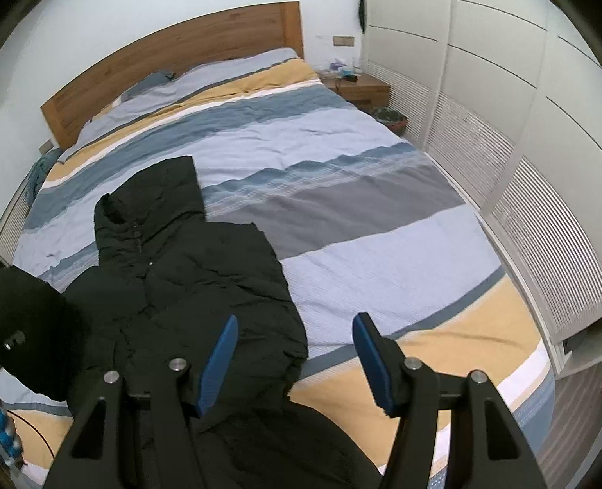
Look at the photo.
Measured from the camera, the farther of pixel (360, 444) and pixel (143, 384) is pixel (360, 444).
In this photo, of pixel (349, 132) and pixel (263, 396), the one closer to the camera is pixel (263, 396).
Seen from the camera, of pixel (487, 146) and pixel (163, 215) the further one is pixel (487, 146).
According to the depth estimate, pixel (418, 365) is 6.9 cm from the camera.
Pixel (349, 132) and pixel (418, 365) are 69.5 cm apart.
